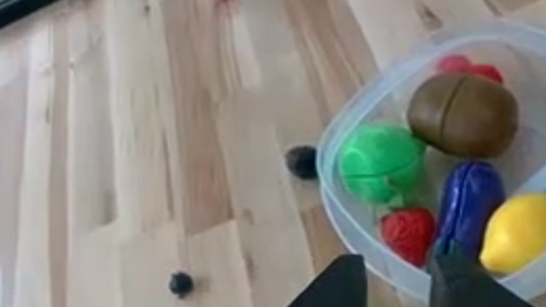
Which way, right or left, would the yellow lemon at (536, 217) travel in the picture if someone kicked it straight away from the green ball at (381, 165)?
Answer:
right
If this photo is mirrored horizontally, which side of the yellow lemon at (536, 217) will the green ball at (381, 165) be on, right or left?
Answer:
right
